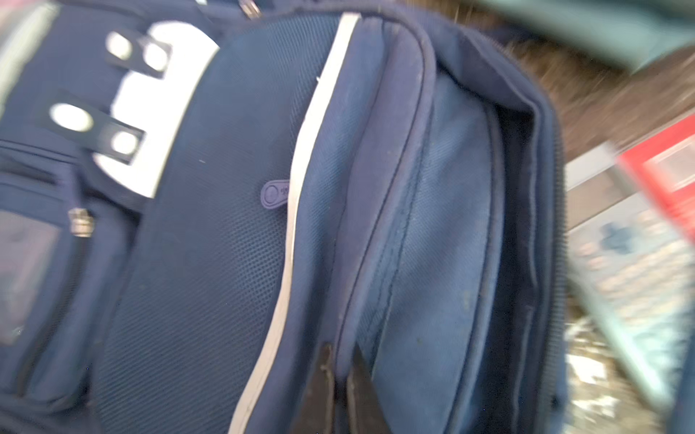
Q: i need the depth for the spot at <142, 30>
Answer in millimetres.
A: 182mm
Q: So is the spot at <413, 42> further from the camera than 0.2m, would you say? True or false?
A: false
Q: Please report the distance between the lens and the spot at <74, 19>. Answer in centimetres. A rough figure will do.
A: 19cm
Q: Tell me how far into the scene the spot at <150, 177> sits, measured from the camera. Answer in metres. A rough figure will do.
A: 0.17m
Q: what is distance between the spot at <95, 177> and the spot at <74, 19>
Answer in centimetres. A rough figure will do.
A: 12cm
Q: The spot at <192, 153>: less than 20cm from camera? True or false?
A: true
